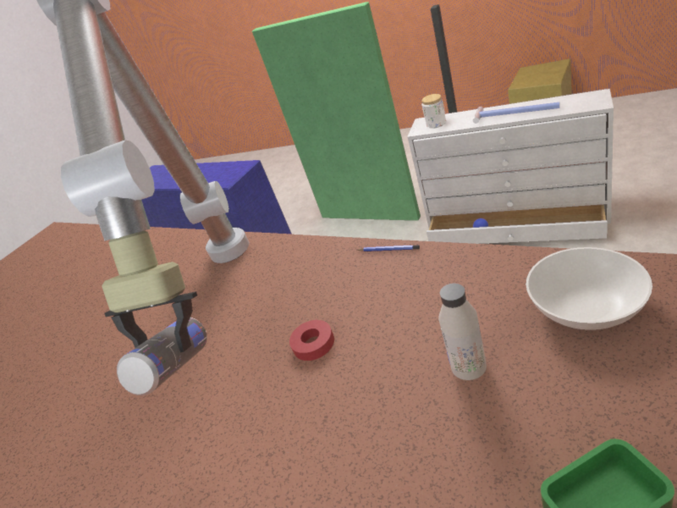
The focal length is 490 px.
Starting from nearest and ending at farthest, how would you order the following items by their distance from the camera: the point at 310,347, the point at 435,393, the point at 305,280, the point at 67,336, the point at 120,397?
the point at 435,393
the point at 310,347
the point at 120,397
the point at 305,280
the point at 67,336

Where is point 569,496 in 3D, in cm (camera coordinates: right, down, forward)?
(23.8, 24.9, 50.5)

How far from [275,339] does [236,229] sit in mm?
365

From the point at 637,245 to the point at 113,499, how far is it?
2.04m

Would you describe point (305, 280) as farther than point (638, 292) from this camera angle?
Yes

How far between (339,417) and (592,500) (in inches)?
12.19

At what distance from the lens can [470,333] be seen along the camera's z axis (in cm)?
60.8

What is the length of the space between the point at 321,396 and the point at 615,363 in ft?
1.27

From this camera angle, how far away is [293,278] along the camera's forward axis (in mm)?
960

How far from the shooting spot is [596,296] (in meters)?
0.70

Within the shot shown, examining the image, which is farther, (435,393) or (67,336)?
(67,336)

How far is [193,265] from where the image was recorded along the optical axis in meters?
1.12

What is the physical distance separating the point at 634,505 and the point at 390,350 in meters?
0.35

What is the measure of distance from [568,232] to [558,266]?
4.907ft

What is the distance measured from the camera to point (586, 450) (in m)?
0.54

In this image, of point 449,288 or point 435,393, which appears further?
point 435,393

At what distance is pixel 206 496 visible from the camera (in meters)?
0.64

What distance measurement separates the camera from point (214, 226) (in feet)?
3.44

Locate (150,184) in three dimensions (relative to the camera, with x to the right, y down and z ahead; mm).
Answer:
(-233, -85, 609)

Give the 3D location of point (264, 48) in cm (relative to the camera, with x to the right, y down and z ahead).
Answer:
(-35.2, -97.4, 233.6)

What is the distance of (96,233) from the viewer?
1.44 metres

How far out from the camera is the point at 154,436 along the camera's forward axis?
29.27 inches

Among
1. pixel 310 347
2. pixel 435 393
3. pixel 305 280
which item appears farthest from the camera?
pixel 305 280
